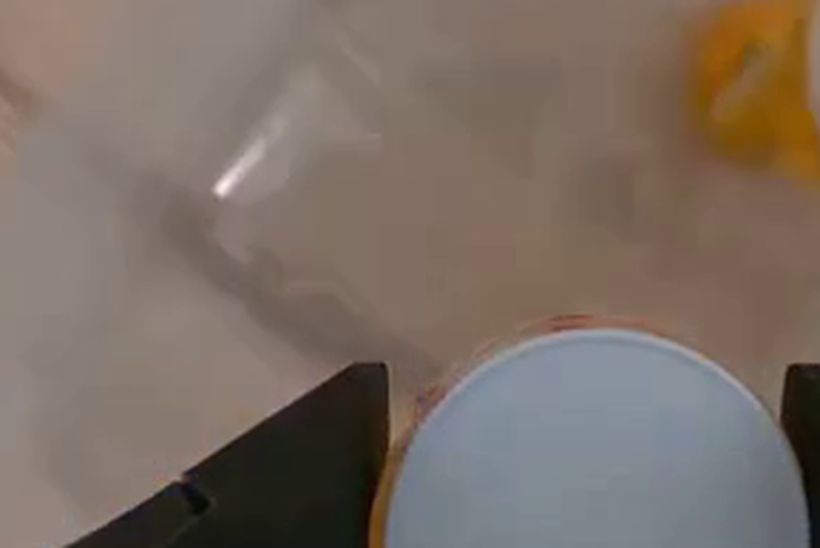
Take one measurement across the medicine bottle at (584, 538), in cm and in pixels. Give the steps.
True span ≈ 4.5 cm
Edge pixels: (375, 538), (807, 538)
Span in pixels = 807 - 375 = 432 px
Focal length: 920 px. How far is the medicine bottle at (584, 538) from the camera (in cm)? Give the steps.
Depth = focal length * true span / span in pixels = 920 * 4.5 / 432 = 9.6 cm
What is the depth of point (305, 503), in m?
0.074
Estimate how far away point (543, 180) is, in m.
0.181
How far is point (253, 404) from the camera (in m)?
0.185
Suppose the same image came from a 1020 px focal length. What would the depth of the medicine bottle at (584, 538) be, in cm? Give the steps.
Depth = focal length * true span / span in pixels = 1020 * 4.5 / 432 = 10.6 cm
